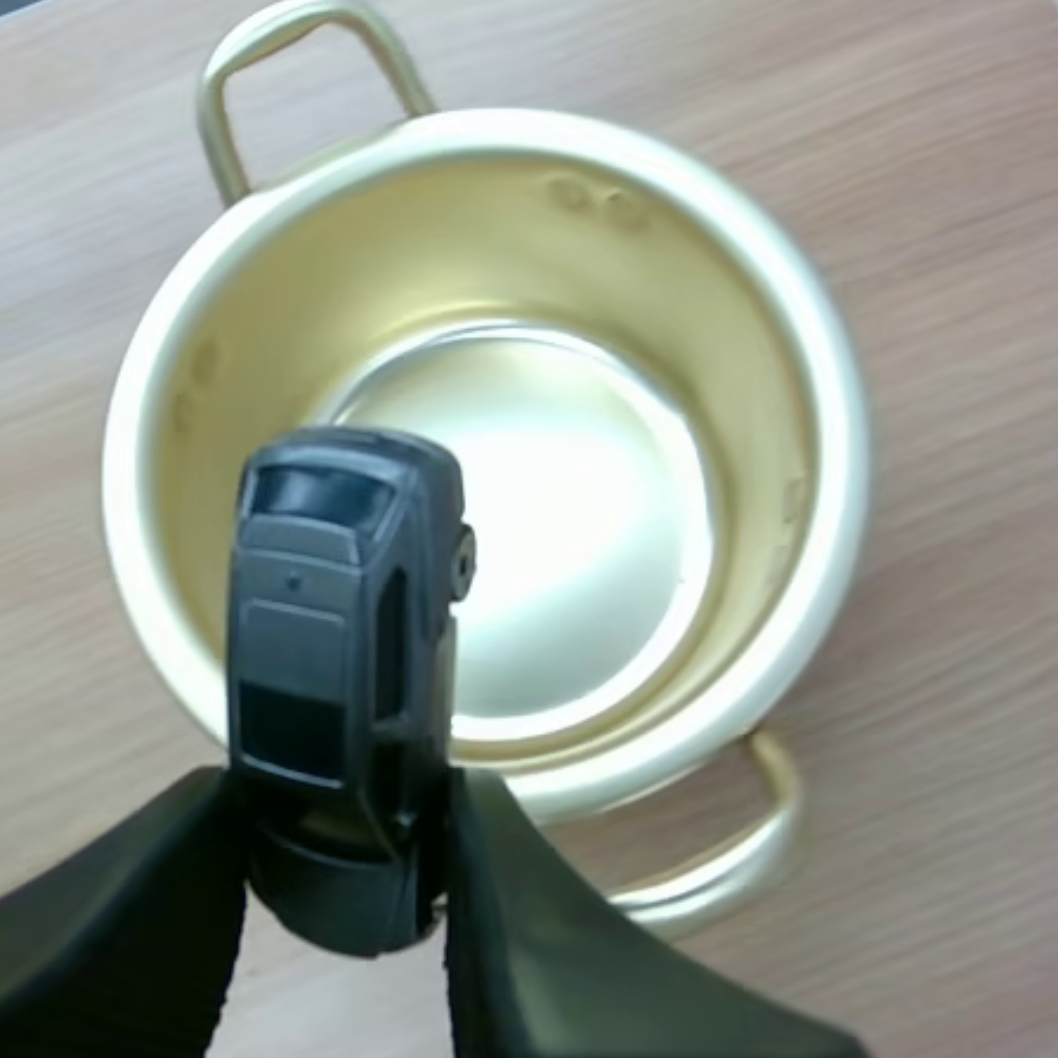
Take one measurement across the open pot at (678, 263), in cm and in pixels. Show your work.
True size ≈ 16.3 cm
Edges: (145, 314), (836, 608)
Size in the image = √((836 − 145)² + (608 − 314)²) = 751 px
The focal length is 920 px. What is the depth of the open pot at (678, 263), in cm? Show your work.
Distance = focal length × true size ÷ size in the image = 920 × 16.3 ÷ 751 = 20.0 cm
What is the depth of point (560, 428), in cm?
26.0
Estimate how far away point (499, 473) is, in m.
0.259
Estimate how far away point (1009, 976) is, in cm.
21.8
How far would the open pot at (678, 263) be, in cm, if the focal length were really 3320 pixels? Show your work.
Distance = focal length × true size ÷ size in the image = 3320 × 16.3 ÷ 751 = 72.1 cm
